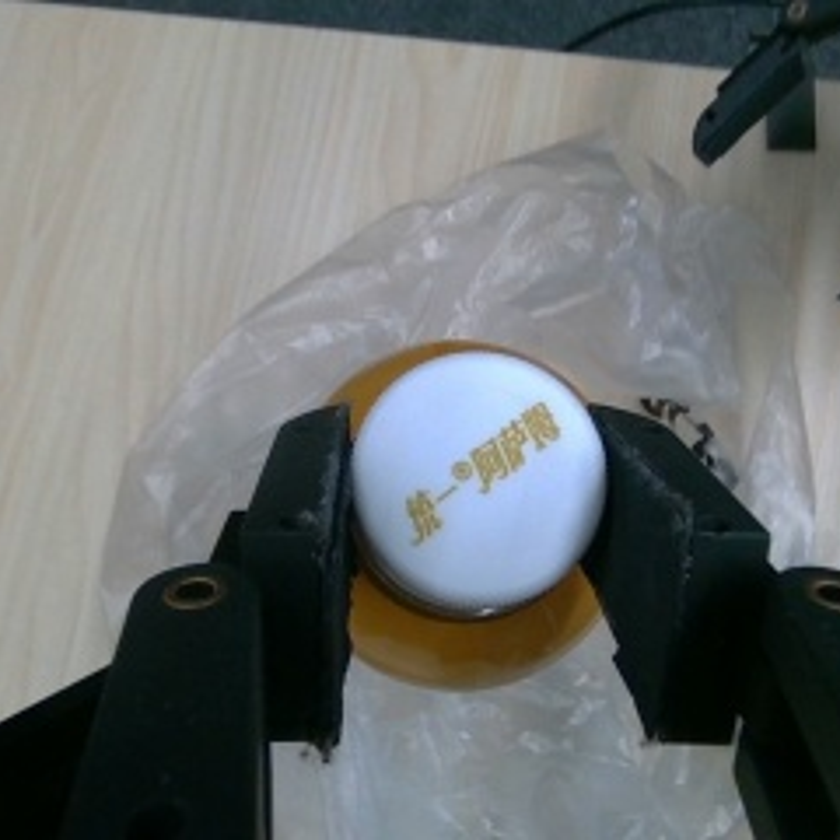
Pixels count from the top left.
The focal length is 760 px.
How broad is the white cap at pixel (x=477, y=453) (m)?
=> 0.030 meters
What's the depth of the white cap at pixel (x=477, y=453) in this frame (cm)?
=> 9.0 centimeters
